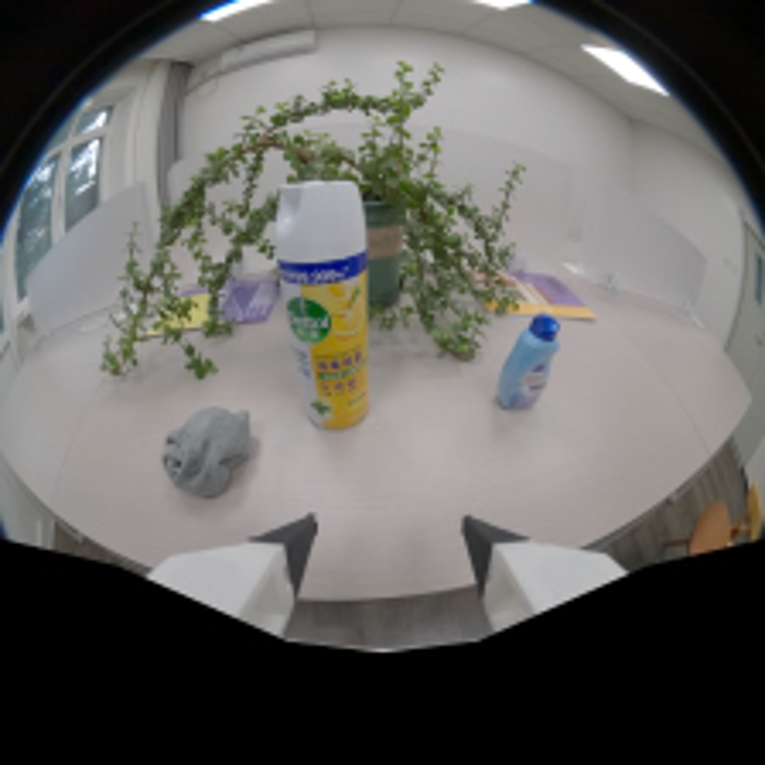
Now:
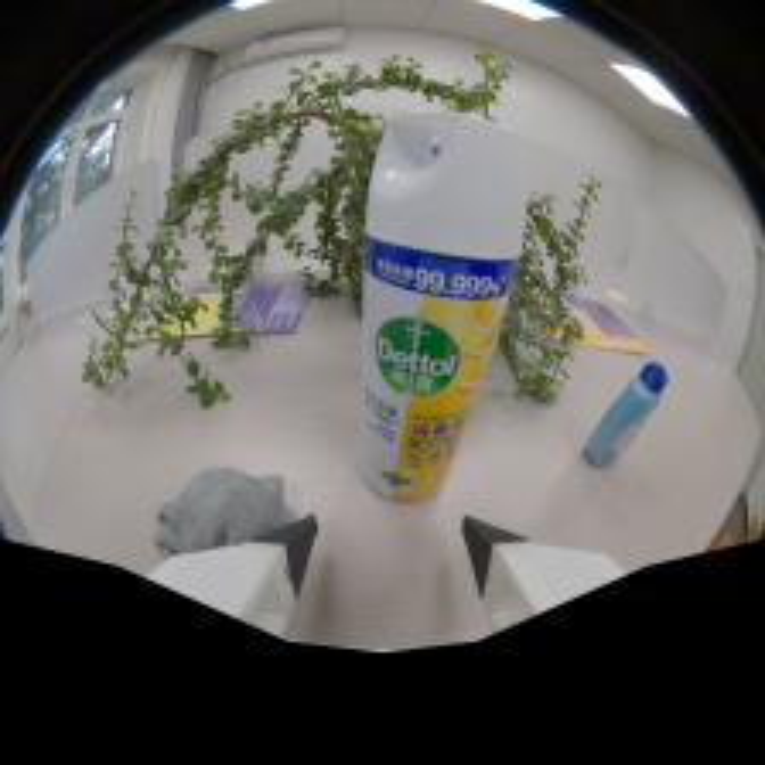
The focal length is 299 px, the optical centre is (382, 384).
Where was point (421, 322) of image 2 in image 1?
[303, 300]
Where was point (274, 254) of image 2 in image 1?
[250, 258]
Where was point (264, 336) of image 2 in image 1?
[243, 324]
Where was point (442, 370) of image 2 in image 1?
[321, 325]
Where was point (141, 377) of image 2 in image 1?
[148, 364]
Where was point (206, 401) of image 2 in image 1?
[200, 374]
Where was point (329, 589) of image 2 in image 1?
[276, 487]
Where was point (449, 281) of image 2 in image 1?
[310, 275]
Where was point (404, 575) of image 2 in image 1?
[328, 478]
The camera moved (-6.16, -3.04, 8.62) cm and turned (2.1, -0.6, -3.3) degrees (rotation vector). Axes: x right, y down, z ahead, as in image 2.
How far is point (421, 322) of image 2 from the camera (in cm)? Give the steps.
Same point in image 1: (303, 300)
Lens distortion: small
Corrected for the turn = (303, 300) rotated by (-2.1, 0.6, 3.3) degrees = (312, 308)
Shift in x = 312 - 421 = -109 px
Pixels from centre = 312 - 382 = -70 px
Depth = (focal length * move right - pixels from centre * move ahead) / shift = (299 * (-6.16) - (-70) * 8.62) / (-109) = (-1841.84 - (-603.4)) / (-109) = -1238.44 / (-109) = 11.4 cm
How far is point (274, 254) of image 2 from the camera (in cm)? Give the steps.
Same point in image 1: (250, 258)
Lens distortion: too large to triangulate
Depth by eye ≈ 48.5 cm
